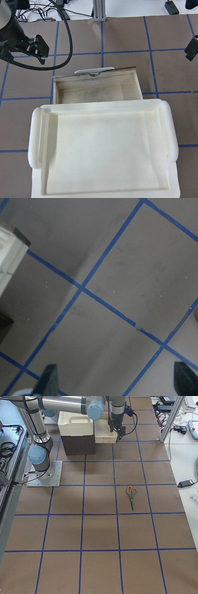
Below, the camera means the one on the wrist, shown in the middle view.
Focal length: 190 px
Question: Would you say pixel (46, 217) sits under 40 inches away from the camera? True or false?
Answer: true

Question: What depth would a depth sensor at the camera report for pixel (6, 319)? Use inches. Leave out the unit.
Answer: 17.1

Question: What distance separates pixel (26, 208) from the camera? Use inches. Leave out the unit.
Answer: 16.4

Question: what depth is pixel (42, 301) at
Use inches. Leave out the unit.
Answer: 17.3

